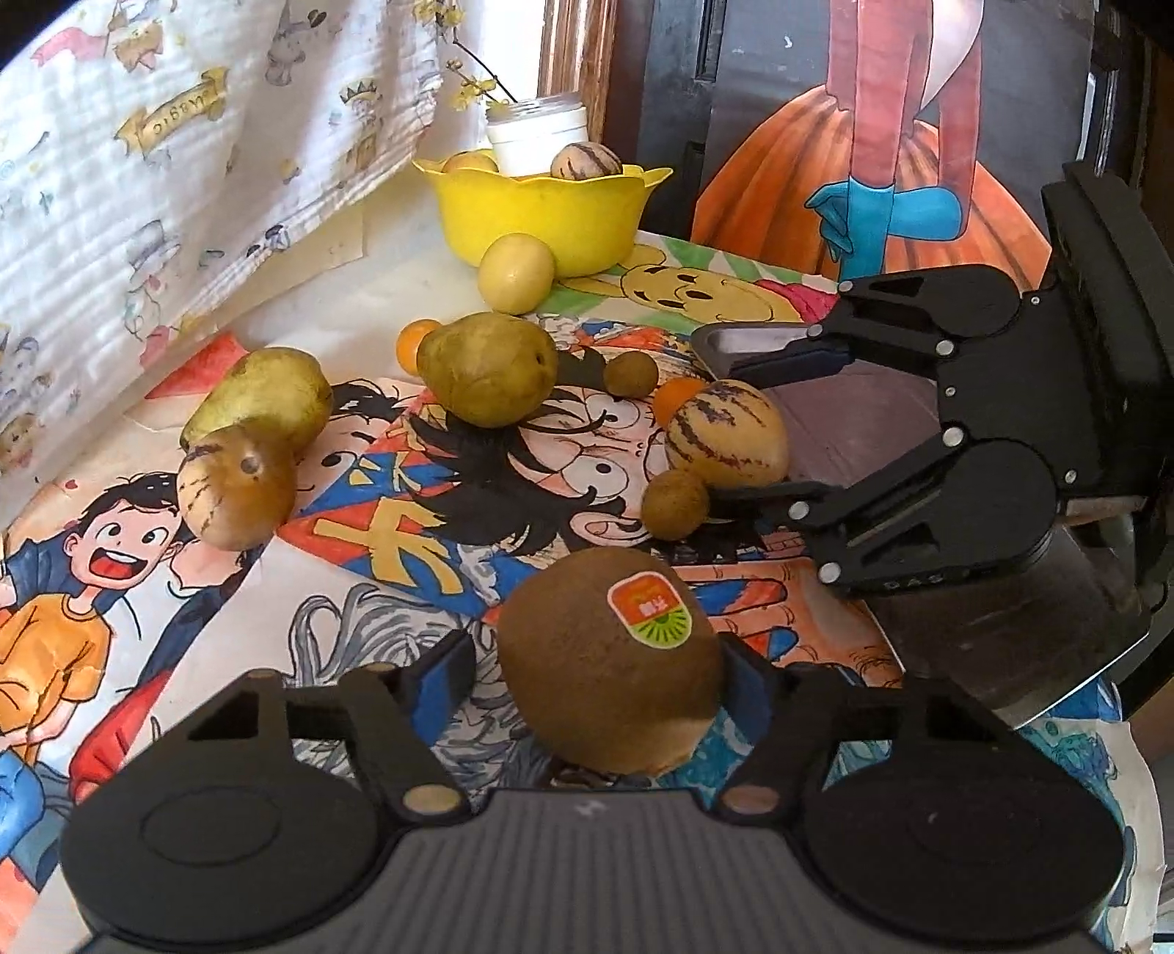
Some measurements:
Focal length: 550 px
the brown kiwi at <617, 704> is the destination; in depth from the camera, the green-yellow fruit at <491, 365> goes closer
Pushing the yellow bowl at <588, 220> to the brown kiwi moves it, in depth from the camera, closer
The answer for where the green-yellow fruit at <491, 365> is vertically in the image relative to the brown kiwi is up.
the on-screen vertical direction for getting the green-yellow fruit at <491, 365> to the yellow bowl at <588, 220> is up
